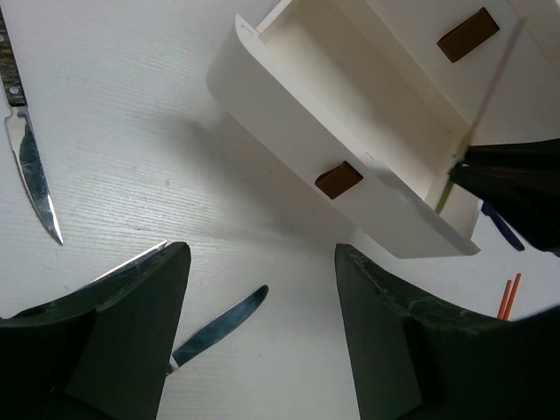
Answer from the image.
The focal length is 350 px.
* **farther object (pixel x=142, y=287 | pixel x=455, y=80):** pixel x=455, y=80
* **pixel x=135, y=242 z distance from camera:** 30.9 cm
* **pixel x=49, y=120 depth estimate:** 29.4 cm
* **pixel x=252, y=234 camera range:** 36.6 cm
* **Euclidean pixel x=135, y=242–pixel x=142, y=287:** 23.0 cm
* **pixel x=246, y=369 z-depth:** 33.5 cm
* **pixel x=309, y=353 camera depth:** 37.1 cm
